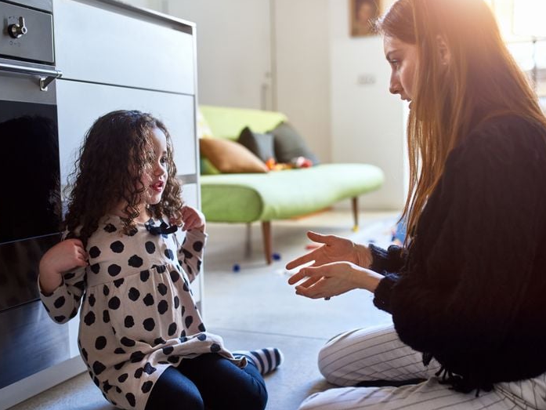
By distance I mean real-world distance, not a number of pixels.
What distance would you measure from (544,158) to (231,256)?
8.96ft

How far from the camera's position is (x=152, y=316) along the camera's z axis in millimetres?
1372

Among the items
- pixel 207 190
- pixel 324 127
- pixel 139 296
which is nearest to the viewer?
pixel 139 296

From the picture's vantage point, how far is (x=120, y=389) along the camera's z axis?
133cm

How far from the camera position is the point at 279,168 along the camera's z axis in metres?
4.33

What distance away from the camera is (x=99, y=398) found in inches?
60.9

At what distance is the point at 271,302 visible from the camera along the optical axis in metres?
2.51

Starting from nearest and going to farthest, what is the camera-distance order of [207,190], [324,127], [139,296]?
1. [139,296]
2. [207,190]
3. [324,127]

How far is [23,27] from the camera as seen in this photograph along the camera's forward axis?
139 cm

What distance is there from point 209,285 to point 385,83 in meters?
3.35

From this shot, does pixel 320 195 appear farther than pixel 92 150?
Yes

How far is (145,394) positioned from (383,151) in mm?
4678

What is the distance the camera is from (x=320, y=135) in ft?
19.7

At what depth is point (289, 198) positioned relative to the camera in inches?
132

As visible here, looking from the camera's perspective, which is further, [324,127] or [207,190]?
[324,127]

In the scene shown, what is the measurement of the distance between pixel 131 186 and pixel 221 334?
2.78 ft

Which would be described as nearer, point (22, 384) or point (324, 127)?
point (22, 384)

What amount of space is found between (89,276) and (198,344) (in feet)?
0.90

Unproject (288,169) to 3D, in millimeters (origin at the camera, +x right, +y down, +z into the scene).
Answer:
(104, -235, 4350)

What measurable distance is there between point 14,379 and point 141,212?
0.46m

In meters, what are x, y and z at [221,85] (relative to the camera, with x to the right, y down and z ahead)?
(-0.49, -1.13, 6.14)

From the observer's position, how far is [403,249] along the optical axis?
4.25 feet

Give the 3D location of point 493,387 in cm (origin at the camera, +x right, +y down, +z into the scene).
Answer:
(35, 29, 103)
